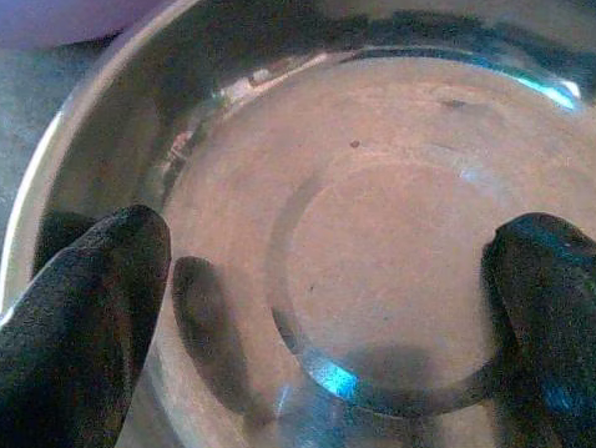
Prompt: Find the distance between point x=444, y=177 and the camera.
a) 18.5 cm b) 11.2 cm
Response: b

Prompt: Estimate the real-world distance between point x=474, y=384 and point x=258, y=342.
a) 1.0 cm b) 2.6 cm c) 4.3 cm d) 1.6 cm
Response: c

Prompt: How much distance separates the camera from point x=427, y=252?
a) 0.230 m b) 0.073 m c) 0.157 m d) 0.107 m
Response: d

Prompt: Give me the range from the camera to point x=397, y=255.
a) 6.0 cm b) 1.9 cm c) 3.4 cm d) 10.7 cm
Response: d

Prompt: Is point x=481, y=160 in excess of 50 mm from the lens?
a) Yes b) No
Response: a

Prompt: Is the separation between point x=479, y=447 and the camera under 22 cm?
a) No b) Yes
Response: b

